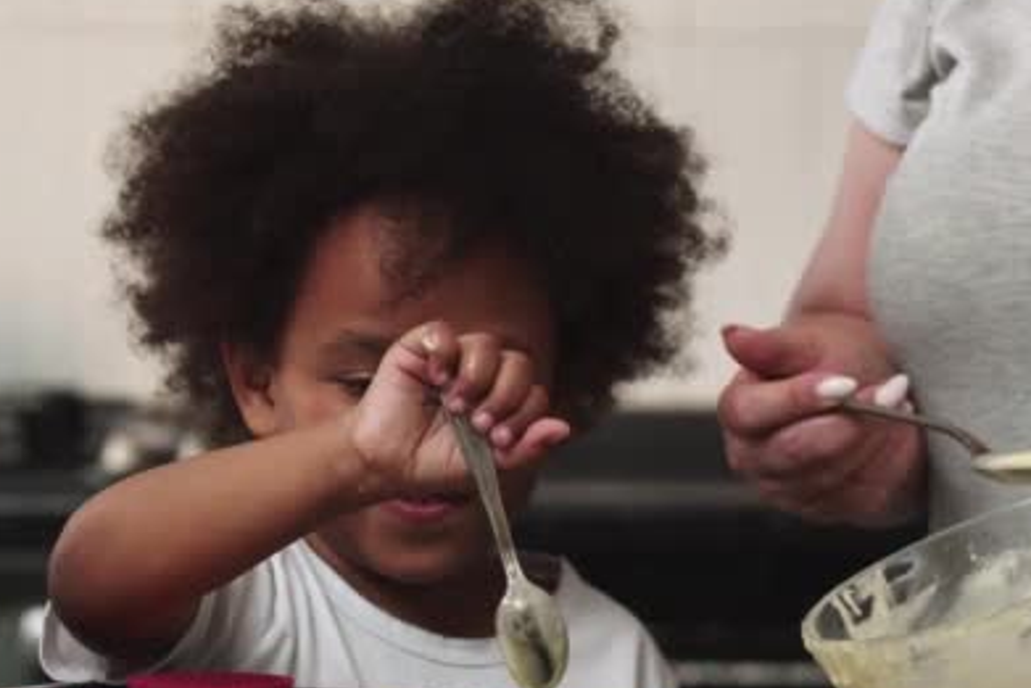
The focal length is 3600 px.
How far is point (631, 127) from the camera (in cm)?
204.3
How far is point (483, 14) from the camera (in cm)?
202.3
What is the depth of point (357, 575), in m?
1.880
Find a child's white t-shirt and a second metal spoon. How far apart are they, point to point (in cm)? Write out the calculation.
Child's white t-shirt: pixel (378, 641), depth ≈ 185.5 cm
Second metal spoon: pixel (523, 597), depth ≈ 159.9 cm
Offset across the image ≈ 8.2 cm
Depth offset = 185.5 - 159.9 = 25.6 cm
Straight-line distance = √(offset across the image² + depth offset²) = √(8.2² + 25.6²) = 26.9 cm
